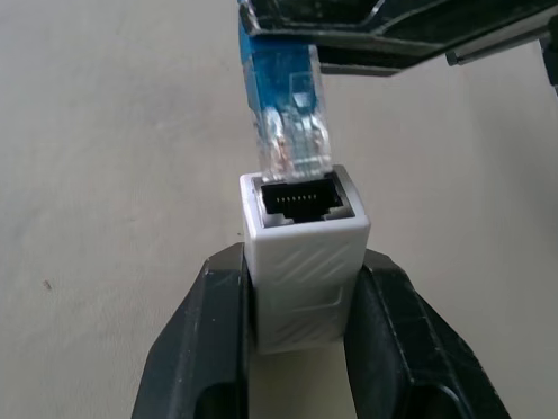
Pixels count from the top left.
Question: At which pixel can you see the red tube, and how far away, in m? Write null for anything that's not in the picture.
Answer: null

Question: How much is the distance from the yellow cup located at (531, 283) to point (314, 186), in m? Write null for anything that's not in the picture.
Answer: null

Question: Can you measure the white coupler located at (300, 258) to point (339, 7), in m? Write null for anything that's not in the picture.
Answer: 0.039 m

